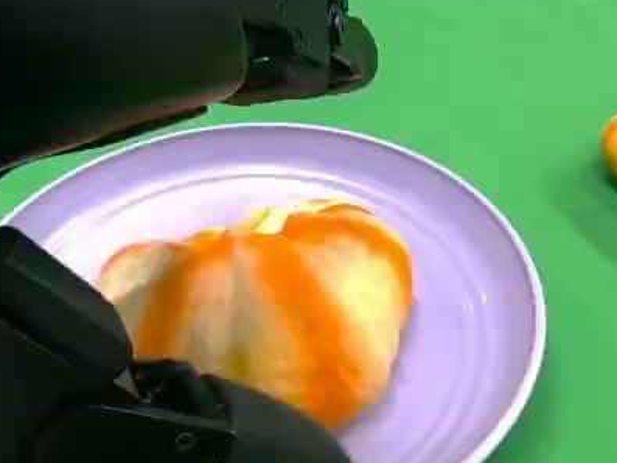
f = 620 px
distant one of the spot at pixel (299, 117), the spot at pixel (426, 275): the spot at pixel (299, 117)
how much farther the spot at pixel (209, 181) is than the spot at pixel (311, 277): 11.2 cm
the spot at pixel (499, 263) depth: 21.5 cm
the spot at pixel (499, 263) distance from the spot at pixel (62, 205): 17.1 cm
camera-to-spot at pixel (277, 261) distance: 16.4 cm
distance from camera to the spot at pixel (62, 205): 24.7 cm
